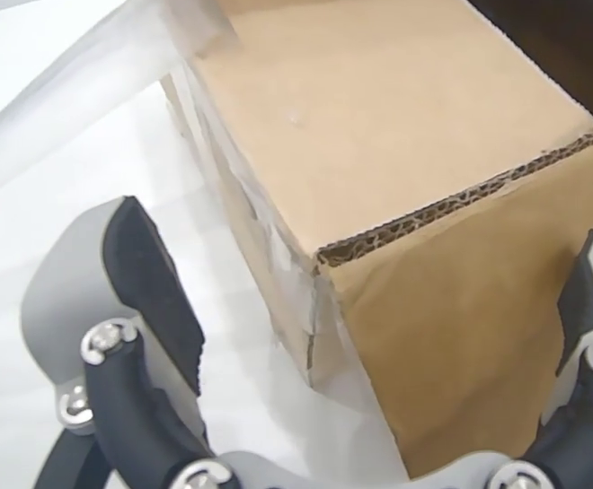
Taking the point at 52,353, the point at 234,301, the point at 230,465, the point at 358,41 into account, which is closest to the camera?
the point at 230,465

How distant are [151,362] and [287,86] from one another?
3.45 inches

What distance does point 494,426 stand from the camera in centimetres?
11.6

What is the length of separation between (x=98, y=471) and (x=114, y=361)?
0.02 metres

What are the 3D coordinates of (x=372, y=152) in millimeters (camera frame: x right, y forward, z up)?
(22, 119, 26)

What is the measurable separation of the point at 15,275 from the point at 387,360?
0.852ft

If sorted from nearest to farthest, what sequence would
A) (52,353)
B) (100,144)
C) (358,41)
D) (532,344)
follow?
1. (52,353)
2. (532,344)
3. (358,41)
4. (100,144)

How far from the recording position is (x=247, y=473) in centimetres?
6.6

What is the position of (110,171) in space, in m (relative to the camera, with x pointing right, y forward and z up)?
(-0.129, 0.313, 0.051)

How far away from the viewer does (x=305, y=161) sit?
0.12 meters

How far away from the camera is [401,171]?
0.12 metres

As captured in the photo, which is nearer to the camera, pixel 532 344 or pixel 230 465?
pixel 230 465

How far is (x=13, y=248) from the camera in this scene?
28.9 centimetres

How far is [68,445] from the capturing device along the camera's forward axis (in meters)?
0.09

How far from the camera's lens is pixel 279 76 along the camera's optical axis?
0.14 meters

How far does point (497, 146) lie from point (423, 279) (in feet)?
0.17

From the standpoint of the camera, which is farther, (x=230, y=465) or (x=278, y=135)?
(x=278, y=135)

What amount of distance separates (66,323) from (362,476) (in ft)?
0.60

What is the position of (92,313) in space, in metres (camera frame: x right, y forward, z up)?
(-0.040, 0.092, -0.014)

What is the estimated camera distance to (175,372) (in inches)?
3.65

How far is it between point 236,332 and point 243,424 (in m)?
0.05

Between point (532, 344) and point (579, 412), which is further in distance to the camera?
point (532, 344)

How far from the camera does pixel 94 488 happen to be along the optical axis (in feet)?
0.28
